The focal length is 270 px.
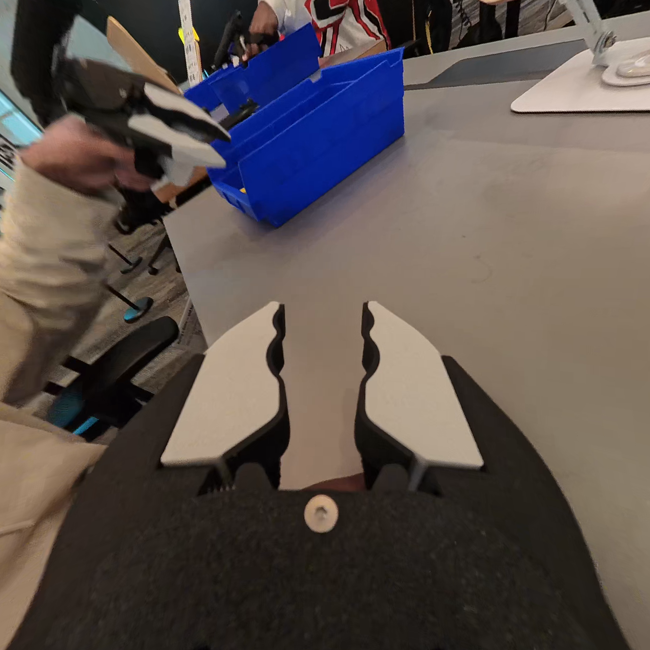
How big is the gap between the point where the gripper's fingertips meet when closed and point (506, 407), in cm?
12.4

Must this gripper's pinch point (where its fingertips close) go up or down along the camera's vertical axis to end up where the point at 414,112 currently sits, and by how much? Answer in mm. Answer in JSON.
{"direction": "up", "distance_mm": 370}

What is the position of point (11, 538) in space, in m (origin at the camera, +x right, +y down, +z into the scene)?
(-0.231, 0.157, 0.201)

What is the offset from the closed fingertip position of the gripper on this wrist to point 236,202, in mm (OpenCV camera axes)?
(-137, -180, 281)

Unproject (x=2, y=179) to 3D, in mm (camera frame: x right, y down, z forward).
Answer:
(-3997, -1800, 3377)

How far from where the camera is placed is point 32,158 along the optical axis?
0.286m

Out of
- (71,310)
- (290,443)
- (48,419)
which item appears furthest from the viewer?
(48,419)

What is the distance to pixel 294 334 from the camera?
26.3cm

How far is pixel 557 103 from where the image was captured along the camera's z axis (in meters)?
0.328

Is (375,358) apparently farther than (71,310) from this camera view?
No

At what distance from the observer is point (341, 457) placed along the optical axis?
179mm

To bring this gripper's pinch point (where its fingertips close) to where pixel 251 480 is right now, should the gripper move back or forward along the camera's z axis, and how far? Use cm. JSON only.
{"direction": "back", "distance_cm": 8.6}

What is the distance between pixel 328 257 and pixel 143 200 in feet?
4.940

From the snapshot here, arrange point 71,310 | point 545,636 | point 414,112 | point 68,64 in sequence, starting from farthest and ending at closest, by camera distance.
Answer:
point 414,112, point 71,310, point 68,64, point 545,636

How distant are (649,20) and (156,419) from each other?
720 millimetres

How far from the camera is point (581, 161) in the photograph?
10.24 inches

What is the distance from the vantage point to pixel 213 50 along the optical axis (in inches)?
116.14

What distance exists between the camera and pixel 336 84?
0.498m

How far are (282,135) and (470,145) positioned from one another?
0.786 ft

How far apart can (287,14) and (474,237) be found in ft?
3.681

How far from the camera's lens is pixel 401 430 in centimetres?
6.8

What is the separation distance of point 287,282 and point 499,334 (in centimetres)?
21.6

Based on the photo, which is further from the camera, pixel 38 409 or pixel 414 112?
pixel 38 409

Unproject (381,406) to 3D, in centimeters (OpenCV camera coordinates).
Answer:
(1.5, 2.2, 7.4)

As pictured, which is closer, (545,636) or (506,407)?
(545,636)

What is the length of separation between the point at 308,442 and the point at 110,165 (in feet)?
1.206

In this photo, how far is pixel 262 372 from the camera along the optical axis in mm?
85
